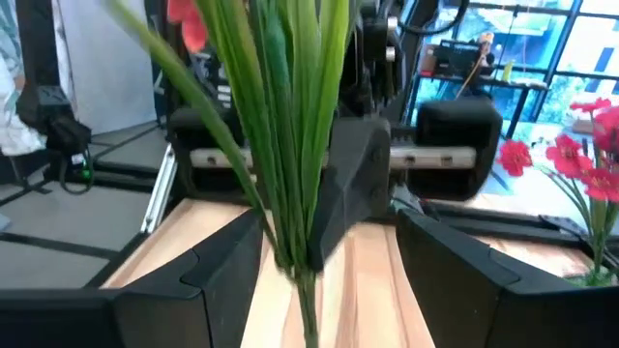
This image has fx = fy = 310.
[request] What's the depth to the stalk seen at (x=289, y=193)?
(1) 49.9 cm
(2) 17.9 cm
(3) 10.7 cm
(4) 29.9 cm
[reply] (3) 10.7 cm
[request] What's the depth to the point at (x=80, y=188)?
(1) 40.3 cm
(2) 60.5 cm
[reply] (2) 60.5 cm
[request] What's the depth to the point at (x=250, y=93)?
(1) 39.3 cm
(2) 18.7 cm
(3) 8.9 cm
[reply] (3) 8.9 cm
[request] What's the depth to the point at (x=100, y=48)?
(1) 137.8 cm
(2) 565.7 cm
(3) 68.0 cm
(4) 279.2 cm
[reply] (4) 279.2 cm
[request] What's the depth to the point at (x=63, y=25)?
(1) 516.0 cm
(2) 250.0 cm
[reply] (2) 250.0 cm
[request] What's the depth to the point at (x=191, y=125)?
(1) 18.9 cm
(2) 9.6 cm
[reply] (1) 18.9 cm
